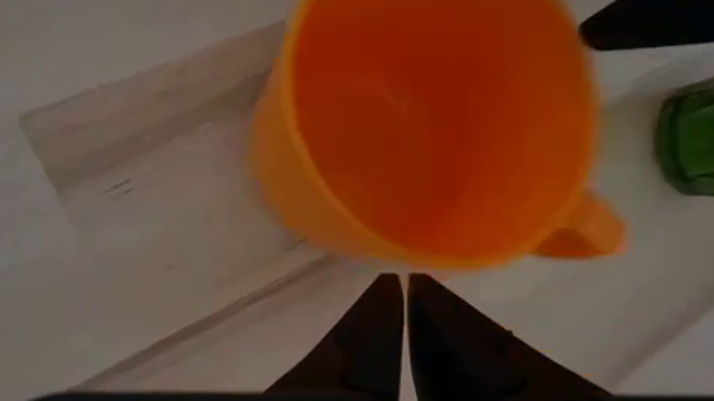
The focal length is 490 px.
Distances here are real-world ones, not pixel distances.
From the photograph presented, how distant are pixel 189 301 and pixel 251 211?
0.136 feet

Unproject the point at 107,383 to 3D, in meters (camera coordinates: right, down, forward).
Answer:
(-0.091, 0.066, 0.176)

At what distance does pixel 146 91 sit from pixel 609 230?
0.545 ft

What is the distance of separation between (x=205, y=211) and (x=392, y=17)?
3.87 inches

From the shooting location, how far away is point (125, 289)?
179 mm

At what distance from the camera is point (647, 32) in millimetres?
122

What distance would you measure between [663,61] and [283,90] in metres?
0.253

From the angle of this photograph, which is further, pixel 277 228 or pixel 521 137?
pixel 277 228

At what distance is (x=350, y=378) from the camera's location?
0.200ft

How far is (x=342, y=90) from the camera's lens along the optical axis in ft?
0.633

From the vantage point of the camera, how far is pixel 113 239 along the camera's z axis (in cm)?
17.8

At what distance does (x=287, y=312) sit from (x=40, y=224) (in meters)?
0.094

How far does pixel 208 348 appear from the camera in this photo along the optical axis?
0.618 ft

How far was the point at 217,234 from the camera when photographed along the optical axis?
0.190 m

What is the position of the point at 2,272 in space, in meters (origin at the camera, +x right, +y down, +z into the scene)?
(-0.120, 0.025, 0.166)

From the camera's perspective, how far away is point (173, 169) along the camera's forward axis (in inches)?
7.29

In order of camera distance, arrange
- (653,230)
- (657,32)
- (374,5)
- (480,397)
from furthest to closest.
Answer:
(653,230), (374,5), (657,32), (480,397)

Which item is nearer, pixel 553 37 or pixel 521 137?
pixel 553 37

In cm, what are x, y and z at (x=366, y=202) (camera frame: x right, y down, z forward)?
(0.4, 0.1, 19.5)

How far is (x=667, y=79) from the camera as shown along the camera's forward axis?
274mm

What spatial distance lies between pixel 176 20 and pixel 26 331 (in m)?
0.123

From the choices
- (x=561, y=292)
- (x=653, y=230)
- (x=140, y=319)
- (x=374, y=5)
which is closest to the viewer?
(x=374, y=5)
